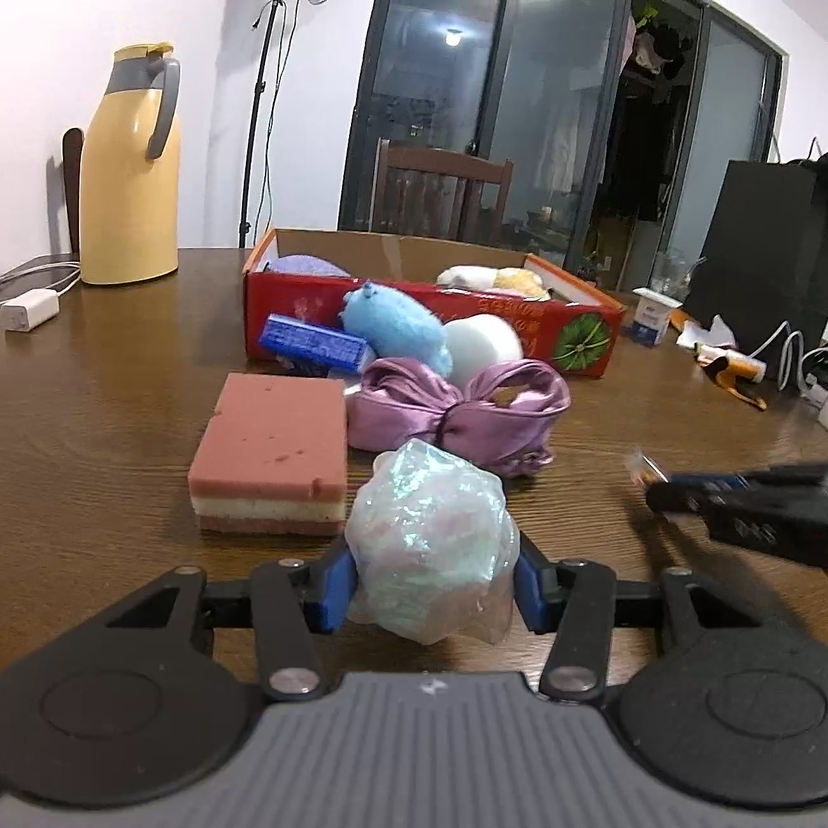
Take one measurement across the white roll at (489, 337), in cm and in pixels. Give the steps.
Actual size ≈ 4.8 cm
Opposite edges: (452, 358), (511, 326)
Apparent size = √((511 − 452)² + (358 − 326)²) = 67 px
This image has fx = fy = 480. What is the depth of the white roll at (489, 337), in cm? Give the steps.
Distance = focal length × actual size / apparent size = 480 × 4.8 / 67 = 34.4 cm
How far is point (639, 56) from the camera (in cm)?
221.0
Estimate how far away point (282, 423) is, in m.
0.226
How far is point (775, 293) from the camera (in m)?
0.538
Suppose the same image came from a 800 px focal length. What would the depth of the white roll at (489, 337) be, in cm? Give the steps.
Distance = focal length × actual size / apparent size = 800 × 4.8 / 67 = 57.3 cm
